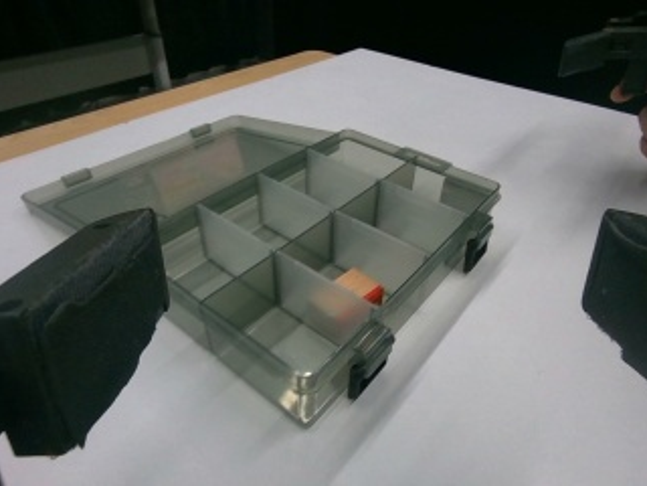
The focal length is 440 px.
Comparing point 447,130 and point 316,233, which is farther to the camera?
point 447,130

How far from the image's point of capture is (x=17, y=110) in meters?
1.861

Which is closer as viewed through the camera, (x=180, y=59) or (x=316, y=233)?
(x=316, y=233)

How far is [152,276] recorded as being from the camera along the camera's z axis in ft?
0.280

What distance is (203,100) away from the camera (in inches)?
19.98

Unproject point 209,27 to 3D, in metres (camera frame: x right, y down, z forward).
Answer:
(-0.592, -1.122, 2.304)

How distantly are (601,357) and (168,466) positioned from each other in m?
0.219

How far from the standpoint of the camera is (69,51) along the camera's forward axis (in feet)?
5.452

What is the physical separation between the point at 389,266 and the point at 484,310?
0.208 ft

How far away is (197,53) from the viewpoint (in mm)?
2335

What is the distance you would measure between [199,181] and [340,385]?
22.2cm

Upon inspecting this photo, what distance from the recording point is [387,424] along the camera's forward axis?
0.197 m

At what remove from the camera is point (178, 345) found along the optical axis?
0.754 ft

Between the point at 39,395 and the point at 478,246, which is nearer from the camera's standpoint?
the point at 39,395

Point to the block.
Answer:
[360,286]

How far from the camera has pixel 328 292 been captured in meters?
0.213

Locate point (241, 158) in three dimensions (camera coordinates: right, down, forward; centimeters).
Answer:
(-7.0, -7.3, 38.3)

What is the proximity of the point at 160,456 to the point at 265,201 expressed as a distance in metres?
0.162
